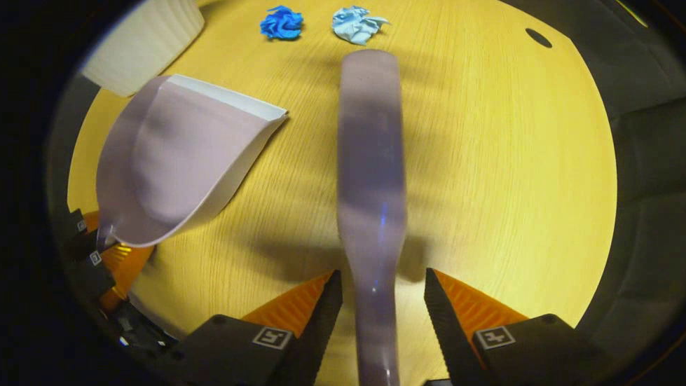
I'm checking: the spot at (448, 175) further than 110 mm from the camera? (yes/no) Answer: yes
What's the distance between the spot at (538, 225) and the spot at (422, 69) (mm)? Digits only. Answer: 204
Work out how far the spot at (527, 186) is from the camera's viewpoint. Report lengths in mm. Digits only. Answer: 153
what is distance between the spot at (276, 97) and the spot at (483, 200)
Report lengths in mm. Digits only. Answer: 210
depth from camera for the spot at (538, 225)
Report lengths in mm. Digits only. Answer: 148
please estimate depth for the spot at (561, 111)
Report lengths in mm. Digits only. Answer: 153
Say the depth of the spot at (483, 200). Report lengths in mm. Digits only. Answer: 157
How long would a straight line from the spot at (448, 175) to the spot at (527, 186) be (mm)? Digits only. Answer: 84
